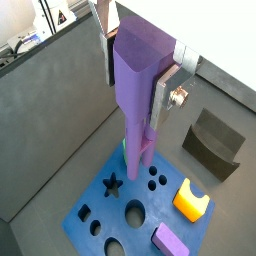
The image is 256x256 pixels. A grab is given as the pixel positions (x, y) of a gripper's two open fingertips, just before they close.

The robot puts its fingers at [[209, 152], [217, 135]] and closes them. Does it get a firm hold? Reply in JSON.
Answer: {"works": false, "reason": "finger_hits_object"}

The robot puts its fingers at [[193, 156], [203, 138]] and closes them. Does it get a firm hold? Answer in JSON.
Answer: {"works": true}

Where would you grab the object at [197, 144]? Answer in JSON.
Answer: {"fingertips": [[208, 171], [219, 152]]}

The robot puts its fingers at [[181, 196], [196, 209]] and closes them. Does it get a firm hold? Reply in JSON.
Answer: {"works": false, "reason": "too_narrow"}

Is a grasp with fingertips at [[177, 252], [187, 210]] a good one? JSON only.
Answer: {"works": false, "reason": "finger_hits_object"}

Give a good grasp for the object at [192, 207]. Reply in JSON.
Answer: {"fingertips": [[168, 186], [210, 220]]}

